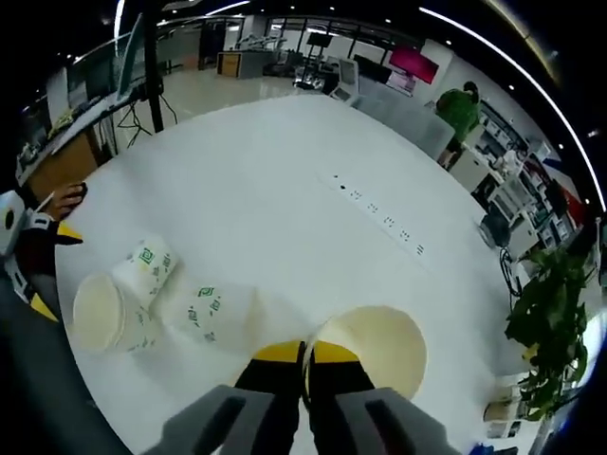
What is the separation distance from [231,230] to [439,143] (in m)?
0.896

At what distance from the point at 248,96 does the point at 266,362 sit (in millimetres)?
3490

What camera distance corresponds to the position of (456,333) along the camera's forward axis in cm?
26.6

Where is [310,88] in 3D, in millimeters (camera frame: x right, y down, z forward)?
(124, -3220, 3235)

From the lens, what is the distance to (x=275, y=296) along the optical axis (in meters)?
0.246

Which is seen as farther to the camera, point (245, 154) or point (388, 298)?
point (245, 154)

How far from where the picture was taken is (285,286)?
25.6cm

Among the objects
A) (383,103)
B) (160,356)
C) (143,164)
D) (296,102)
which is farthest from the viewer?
(383,103)

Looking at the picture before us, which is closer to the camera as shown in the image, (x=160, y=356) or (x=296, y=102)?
(x=160, y=356)

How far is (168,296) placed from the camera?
20.9cm

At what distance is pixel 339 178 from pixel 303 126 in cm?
25.2

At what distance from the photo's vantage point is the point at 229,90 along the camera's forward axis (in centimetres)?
255.9

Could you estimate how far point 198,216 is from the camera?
28.2 cm

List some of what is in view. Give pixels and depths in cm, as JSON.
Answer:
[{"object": "tipped cup", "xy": [204, 316], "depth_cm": 16.0}, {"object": "table", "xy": [285, 179], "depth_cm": 36.8}]

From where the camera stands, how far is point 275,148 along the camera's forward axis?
425 millimetres

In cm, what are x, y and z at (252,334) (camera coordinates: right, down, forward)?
(-6.2, 10.8, 21.4)

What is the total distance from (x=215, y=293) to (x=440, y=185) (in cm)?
72.1

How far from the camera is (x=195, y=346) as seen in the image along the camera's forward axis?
0.614 feet
